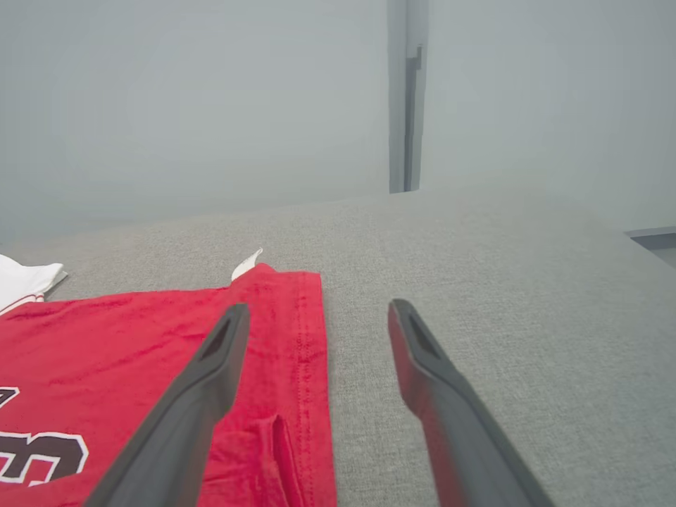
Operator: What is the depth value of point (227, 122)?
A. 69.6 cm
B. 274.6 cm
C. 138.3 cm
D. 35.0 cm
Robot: A.
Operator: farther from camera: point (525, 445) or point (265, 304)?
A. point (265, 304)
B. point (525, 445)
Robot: A.
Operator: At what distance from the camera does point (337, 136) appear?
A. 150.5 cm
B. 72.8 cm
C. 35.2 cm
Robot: B.
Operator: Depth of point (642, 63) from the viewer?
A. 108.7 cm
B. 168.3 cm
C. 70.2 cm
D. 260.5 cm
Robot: C.
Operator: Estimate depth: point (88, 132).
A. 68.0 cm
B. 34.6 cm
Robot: A.
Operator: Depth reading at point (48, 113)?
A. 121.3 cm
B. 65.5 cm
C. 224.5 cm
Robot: B.
